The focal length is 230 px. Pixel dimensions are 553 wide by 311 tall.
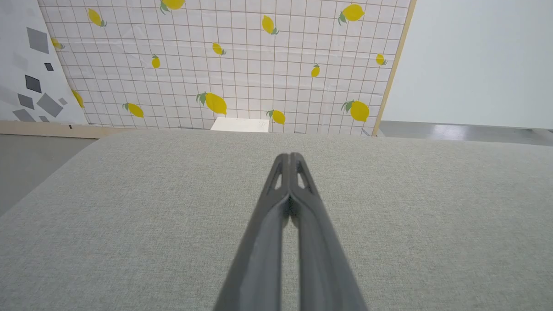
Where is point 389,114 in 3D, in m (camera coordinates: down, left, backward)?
(-0.208, -0.577, -1.124)

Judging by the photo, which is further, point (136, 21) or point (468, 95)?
point (468, 95)

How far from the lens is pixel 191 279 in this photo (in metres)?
0.209

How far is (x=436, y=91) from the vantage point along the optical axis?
1047 mm

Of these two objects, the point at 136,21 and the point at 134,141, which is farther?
the point at 136,21

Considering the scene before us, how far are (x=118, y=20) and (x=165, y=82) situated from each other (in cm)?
24.8

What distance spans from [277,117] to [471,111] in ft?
3.320

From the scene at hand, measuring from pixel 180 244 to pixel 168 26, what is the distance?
2.651 ft

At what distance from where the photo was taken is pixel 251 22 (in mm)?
752

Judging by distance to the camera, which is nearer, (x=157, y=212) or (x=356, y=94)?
(x=157, y=212)

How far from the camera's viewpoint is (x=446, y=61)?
963 millimetres

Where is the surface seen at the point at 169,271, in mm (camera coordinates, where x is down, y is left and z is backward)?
(109, 100, -214)

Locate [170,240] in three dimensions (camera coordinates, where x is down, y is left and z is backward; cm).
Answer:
(9.0, 11.1, -24.1)

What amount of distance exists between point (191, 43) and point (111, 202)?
2.287ft

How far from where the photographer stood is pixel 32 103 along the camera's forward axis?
3.080ft

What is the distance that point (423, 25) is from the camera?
0.880 meters

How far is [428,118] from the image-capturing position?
3.721ft

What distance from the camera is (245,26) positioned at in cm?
76.1

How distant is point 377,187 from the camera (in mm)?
313

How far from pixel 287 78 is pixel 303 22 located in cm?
20.2

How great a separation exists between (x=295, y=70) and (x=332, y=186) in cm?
64.7

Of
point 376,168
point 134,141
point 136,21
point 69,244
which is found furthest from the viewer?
point 136,21

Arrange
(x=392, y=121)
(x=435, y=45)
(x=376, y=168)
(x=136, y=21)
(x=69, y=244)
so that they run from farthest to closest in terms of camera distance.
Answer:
(x=392, y=121), (x=435, y=45), (x=136, y=21), (x=376, y=168), (x=69, y=244)
